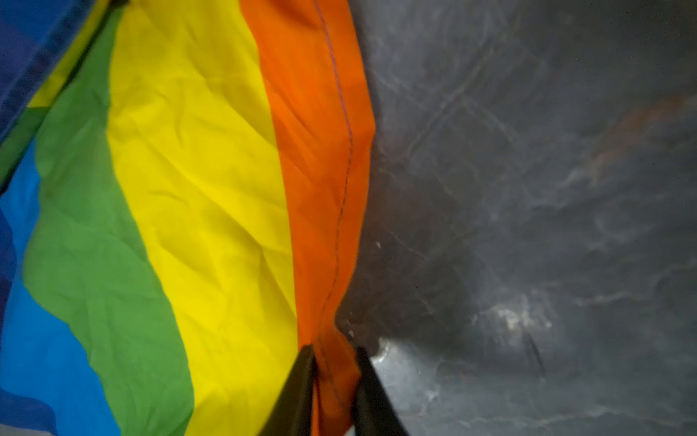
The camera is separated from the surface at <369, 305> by 10 cm.
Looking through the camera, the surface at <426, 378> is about 10 cm away.
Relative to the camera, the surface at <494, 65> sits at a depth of 8 cm.
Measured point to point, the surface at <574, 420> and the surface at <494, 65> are 12 cm apart.
